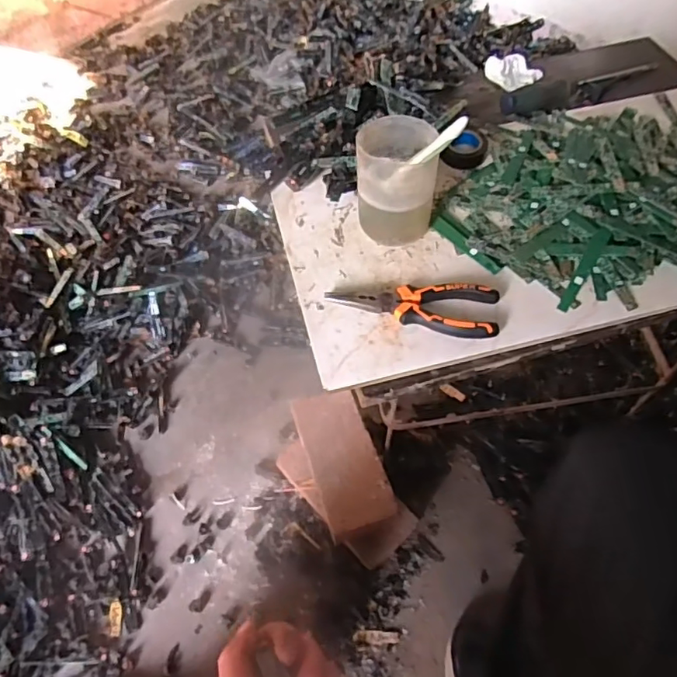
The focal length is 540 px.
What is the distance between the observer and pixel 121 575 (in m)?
0.785

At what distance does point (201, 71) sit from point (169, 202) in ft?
1.467

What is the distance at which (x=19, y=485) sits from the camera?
0.827 m

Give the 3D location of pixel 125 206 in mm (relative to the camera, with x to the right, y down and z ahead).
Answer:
(-446, -277, 1137)

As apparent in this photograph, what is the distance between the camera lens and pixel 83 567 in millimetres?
788

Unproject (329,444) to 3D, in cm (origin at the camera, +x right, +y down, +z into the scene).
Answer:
(-1.3, 15.6, 79.7)

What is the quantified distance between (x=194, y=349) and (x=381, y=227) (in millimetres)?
572

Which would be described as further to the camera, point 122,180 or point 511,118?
point 122,180

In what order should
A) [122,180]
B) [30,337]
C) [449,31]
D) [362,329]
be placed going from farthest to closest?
[449,31]
[122,180]
[30,337]
[362,329]

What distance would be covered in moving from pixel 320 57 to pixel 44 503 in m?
1.160

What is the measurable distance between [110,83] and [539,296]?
1.298 metres

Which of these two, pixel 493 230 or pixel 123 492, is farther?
pixel 123 492

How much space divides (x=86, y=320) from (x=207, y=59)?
80.4cm

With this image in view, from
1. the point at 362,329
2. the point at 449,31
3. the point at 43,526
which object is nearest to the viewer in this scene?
the point at 362,329

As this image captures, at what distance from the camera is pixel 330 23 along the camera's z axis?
1400mm

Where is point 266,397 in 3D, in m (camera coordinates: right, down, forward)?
(-0.125, 0.103, 0.942)

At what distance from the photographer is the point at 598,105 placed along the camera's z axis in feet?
2.156

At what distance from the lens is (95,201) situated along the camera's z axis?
1147 mm

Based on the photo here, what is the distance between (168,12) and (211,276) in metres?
0.962

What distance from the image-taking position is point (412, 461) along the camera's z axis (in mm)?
870

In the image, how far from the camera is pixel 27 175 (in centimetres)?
119.1

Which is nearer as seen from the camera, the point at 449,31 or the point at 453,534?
the point at 453,534

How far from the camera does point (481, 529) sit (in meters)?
0.814
